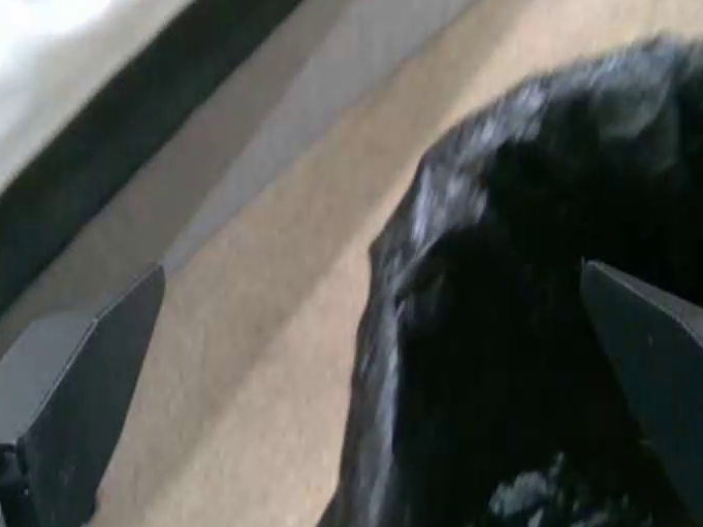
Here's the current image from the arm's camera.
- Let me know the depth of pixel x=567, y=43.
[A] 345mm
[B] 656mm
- B
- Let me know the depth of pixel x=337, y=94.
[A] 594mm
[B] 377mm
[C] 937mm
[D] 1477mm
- A
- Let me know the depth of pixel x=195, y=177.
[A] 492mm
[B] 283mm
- A
